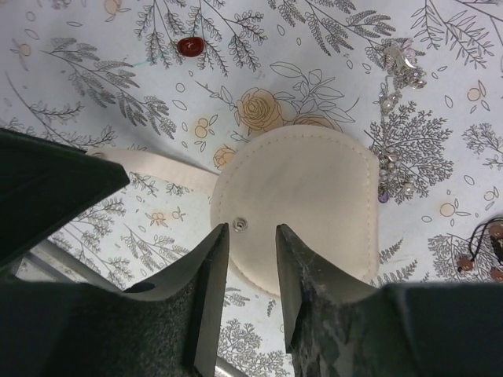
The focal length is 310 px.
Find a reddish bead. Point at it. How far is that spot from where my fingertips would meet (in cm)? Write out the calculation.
Where the fingertips would meet: at (252, 230), depth ≈ 14.9 cm
Reddish bead: at (191, 46), depth ≈ 19.3 cm
Ahead = object depth - fingertip depth = 19.3 - 14.9 = 4.4 cm
Right of the fingertips ≈ -3.9 cm
Down from the fingertips ≈ -11.0 cm
Distance = √(ahead² + right² + down²) = √(4.4² + (-3.9)² + (-11.0)²) = 12.5 cm
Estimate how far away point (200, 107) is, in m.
0.208
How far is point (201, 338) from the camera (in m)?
0.074
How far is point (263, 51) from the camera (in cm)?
19.4
